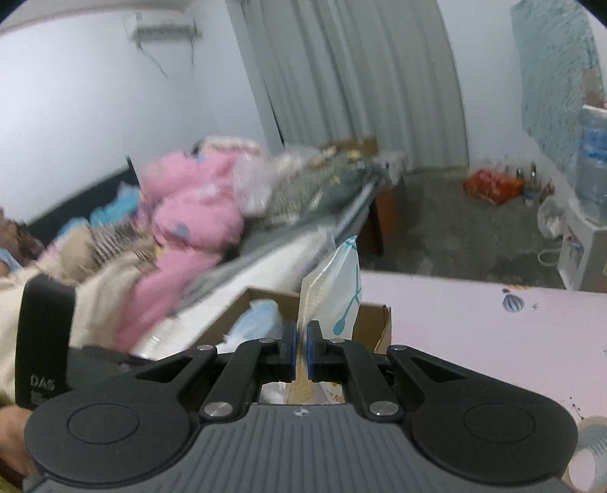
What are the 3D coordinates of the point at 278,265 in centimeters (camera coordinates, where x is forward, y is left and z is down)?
(57.0, 4.7, 1.2)

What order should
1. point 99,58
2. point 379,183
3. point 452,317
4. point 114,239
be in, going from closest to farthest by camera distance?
1. point 452,317
2. point 114,239
3. point 379,183
4. point 99,58

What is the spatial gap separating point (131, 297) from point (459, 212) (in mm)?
1829

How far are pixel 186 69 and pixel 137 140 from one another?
1059 mm

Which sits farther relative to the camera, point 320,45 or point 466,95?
point 320,45

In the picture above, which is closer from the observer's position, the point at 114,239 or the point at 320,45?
the point at 114,239

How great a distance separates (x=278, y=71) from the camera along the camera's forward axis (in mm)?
2593

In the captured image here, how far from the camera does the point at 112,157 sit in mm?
1886

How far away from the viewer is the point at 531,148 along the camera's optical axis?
161.1cm

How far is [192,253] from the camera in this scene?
65.3cm

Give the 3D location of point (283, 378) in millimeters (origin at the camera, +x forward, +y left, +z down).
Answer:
(88, 6, 39)

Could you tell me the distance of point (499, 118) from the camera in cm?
172.7

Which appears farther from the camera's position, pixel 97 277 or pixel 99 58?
pixel 99 58

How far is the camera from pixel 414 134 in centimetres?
238.6

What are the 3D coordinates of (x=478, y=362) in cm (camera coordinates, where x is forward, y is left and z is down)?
(30.9, -23.9, 13.9)

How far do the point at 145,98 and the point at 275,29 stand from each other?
153.7 centimetres

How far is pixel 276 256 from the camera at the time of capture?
59.4 cm

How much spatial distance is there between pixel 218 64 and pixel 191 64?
1.029ft

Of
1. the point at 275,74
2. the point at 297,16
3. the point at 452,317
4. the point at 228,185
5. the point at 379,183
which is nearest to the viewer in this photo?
the point at 452,317

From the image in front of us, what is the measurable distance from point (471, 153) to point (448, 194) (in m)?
0.635

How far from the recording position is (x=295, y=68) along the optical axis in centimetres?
251.2

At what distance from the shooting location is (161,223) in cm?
68.8

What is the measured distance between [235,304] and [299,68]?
115.88 inches
